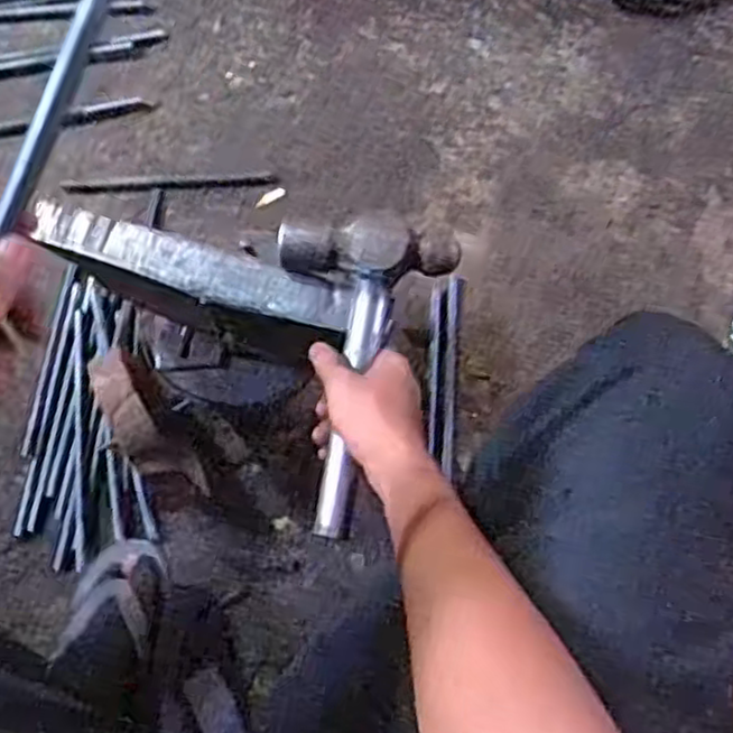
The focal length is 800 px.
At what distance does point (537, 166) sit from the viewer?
1108mm

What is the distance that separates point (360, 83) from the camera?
3.717 feet

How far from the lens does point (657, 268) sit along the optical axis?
1068 millimetres

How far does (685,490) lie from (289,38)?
0.830 meters

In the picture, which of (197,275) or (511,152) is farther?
(511,152)

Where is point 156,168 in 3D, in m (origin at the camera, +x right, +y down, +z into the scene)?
(-0.284, -0.267, 1.076)

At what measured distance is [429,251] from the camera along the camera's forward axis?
61.0cm

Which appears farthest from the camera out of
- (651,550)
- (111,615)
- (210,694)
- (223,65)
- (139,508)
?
(223,65)

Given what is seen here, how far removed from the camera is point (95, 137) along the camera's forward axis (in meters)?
1.085

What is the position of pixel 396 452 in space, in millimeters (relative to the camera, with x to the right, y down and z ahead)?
(19, 55, 518)

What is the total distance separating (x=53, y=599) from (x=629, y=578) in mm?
692

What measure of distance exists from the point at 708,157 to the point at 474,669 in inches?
37.49

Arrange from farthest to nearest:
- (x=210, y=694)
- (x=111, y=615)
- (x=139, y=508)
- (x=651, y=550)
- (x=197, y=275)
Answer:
1. (x=651, y=550)
2. (x=139, y=508)
3. (x=111, y=615)
4. (x=197, y=275)
5. (x=210, y=694)

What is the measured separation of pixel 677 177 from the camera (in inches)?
43.39

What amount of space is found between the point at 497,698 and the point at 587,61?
1038 millimetres

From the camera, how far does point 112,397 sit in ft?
2.600

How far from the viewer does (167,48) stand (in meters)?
1.144

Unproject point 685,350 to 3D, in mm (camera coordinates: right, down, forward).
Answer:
(401, -21, 1011)

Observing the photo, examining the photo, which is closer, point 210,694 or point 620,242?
point 210,694

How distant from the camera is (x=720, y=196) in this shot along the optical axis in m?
1.096

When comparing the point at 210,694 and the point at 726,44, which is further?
the point at 726,44

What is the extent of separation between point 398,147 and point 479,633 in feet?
2.704

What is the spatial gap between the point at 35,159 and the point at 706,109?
3.520 feet
